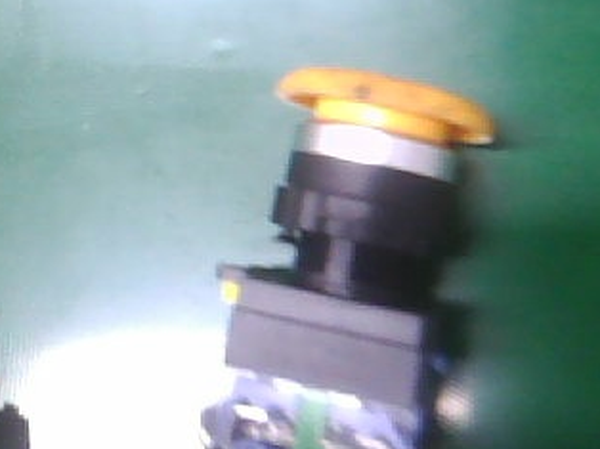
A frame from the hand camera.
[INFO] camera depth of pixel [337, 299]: 14.7 cm
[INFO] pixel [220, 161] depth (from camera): 18.9 cm
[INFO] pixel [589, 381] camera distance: 17.2 cm
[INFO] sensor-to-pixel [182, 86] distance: 19.3 cm
